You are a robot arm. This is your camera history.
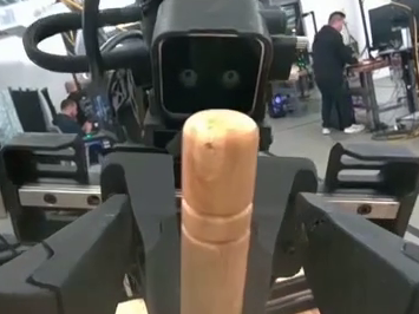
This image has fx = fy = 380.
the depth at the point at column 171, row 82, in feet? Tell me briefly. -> The camera is 0.6 ft from the point at column 171, row 82.
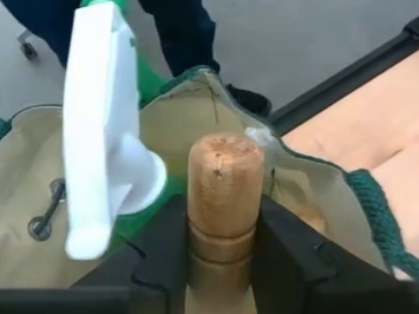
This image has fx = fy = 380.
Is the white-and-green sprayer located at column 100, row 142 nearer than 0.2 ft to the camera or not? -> no
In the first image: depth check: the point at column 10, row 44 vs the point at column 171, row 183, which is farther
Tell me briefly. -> I think the point at column 10, row 44.
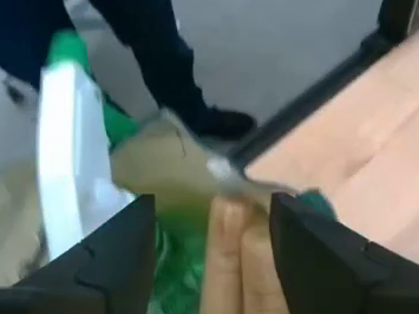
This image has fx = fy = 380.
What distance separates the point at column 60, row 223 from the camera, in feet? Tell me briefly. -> It's about 0.4 ft away.
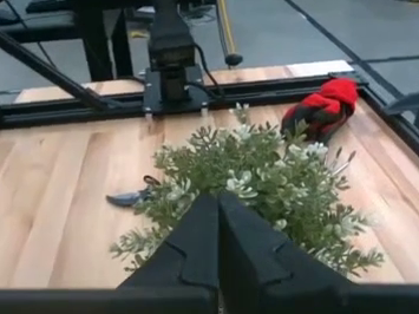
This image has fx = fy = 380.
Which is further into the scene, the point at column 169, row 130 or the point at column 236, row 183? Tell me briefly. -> The point at column 169, row 130, by depth.
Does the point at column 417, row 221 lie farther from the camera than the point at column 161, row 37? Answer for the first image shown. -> yes
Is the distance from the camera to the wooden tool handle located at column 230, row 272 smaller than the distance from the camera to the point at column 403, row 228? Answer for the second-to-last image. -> yes
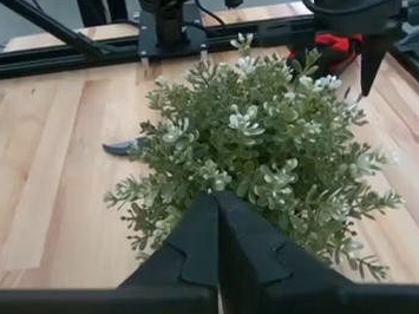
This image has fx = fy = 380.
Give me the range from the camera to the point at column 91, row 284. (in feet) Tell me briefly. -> Somewhere near 1.2 ft.
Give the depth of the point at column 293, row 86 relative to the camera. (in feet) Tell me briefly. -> The point at column 293, row 86 sits about 0.9 ft away.
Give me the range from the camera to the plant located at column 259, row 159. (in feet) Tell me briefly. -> About 0.8 ft.
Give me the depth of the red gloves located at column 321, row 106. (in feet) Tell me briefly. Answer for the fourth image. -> 2.1 ft, roughly.
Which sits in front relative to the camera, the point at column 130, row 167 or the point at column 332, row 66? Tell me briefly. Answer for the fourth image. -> It looks like the point at column 130, row 167 is nearer.
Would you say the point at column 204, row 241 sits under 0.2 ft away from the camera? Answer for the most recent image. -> no
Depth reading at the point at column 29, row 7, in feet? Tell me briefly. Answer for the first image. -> Roughly 15.7 ft from the viewpoint.
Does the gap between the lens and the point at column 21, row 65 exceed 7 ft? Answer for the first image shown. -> yes
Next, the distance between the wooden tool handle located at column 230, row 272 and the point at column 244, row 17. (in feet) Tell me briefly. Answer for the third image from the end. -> Approximately 5.2 ft.
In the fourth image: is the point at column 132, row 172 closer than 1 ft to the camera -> no
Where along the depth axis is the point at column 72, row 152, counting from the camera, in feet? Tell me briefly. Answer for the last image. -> It's about 1.7 ft away.
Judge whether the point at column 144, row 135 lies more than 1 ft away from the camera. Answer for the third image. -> no
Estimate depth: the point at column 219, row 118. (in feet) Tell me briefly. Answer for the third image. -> Depth: 4.3 ft.
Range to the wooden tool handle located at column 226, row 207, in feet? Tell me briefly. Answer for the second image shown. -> I'd estimate 0.3 ft.
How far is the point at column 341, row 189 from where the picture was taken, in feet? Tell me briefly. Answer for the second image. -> That's 0.4 ft.
